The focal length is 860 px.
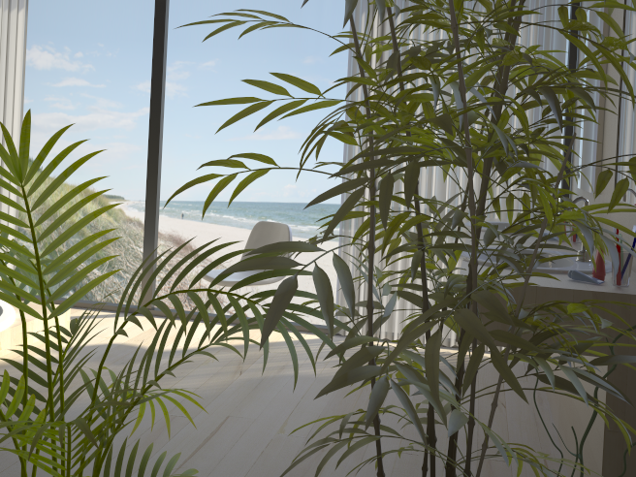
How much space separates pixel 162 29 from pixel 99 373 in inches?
163

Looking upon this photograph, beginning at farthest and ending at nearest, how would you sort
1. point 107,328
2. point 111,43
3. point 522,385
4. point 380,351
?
point 111,43
point 107,328
point 522,385
point 380,351

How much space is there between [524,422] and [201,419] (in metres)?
1.37

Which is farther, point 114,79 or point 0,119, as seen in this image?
point 114,79

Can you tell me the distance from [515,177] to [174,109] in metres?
11.1

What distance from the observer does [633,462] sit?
2.43 m

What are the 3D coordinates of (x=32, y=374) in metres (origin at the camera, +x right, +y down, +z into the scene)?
(-0.55, 0.26, 1.66)

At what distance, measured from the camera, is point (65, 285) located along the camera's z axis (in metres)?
1.42

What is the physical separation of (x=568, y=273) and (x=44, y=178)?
1.74 metres

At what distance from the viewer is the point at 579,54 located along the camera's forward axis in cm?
476

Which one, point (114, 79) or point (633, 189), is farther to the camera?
point (114, 79)

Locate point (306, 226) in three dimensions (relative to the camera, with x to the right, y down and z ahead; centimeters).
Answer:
(-21, -23, 1563)

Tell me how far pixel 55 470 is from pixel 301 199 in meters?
14.2

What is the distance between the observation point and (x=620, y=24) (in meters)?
3.32

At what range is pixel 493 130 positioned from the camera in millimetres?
1336

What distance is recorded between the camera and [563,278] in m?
2.60

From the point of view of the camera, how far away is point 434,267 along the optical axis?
1.45 meters

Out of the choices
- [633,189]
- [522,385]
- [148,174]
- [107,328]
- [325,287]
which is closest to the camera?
[325,287]

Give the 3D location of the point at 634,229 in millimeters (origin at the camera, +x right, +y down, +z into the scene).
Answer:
(880, -31, 2486)

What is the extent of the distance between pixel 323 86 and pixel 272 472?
1280 cm

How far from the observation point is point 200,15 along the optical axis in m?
15.1

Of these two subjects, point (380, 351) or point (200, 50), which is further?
point (200, 50)

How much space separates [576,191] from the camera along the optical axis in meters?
4.62
